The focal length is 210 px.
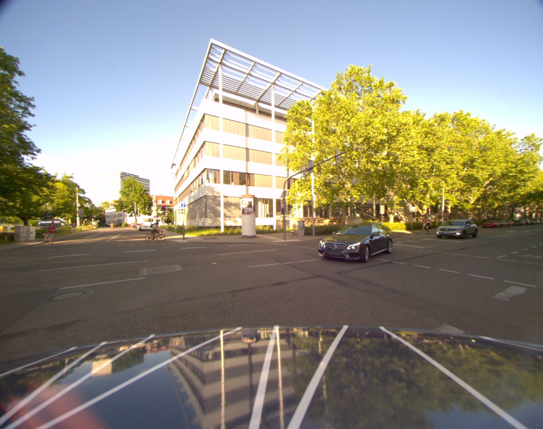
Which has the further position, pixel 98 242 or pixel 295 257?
pixel 98 242

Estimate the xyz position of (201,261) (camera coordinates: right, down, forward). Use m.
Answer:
(-3.05, 2.06, 9.05)

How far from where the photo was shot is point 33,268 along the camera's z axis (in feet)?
27.0

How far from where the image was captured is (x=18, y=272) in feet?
24.1

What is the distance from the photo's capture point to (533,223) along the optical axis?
2192 inches

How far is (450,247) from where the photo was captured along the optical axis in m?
12.7

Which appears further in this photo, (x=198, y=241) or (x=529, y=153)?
(x=529, y=153)

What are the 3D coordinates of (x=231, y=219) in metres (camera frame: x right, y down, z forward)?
(-5.82, 0.71, 30.05)

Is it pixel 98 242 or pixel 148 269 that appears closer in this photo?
pixel 148 269

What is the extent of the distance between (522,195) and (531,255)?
62.6m

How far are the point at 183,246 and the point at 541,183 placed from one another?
75.7m

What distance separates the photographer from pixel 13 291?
17.3 ft

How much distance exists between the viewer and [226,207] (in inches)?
1178

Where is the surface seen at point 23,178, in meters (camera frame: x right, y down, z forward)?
(-22.14, -3.16, 19.04)

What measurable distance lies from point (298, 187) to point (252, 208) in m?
6.39

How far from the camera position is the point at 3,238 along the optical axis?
753 inches

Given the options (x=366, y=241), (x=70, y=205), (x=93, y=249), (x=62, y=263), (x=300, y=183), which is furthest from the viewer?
(x=70, y=205)

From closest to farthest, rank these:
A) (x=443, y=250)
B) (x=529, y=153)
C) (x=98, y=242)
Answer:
(x=443, y=250) < (x=98, y=242) < (x=529, y=153)

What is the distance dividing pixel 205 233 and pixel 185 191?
28.8 m

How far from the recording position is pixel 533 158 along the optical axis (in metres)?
33.3

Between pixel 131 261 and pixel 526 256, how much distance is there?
1831 centimetres

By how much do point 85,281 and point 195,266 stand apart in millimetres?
3075

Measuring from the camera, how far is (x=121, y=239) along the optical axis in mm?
21985
